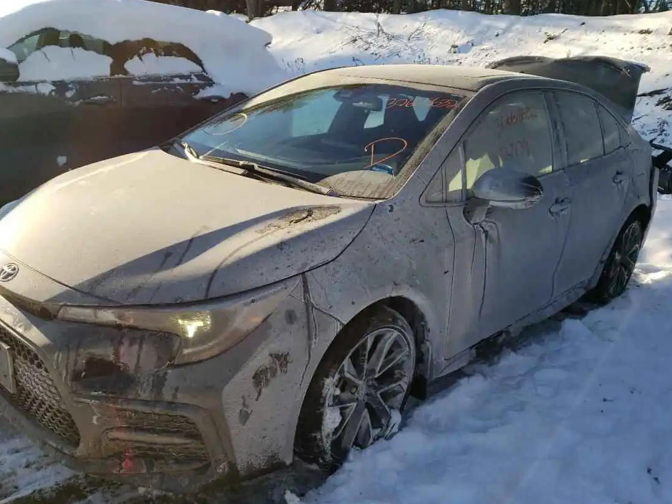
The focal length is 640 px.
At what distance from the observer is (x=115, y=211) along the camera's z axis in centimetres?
252

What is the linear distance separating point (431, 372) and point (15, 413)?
1.75m

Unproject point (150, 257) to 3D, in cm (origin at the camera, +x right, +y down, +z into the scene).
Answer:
(-64, 2, 220)

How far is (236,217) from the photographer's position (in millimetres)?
2437

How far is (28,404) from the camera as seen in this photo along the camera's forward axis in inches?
89.7

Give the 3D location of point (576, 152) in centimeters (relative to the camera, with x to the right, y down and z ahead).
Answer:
(141, -58, 381)

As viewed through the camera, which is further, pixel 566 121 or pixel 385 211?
pixel 566 121

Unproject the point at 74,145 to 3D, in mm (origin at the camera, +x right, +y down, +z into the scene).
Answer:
(-2167, -884, 5239)

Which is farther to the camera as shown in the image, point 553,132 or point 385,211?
point 553,132

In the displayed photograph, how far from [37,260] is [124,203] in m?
0.44

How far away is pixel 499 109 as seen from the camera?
3250 mm

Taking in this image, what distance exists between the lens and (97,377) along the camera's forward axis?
80.2 inches

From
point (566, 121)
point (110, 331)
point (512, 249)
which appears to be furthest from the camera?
point (566, 121)

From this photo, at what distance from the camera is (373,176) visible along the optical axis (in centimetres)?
282

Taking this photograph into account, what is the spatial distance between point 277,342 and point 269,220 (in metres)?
0.51

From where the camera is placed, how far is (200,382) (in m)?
2.04

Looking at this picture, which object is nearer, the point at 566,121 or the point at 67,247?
the point at 67,247

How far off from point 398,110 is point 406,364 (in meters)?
1.27

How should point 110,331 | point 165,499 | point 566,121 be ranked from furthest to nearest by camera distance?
point 566,121
point 165,499
point 110,331

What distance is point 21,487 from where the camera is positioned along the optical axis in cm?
247

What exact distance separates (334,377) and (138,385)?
2.44 feet

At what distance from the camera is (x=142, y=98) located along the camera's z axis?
18.4ft

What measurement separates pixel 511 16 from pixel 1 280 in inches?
626
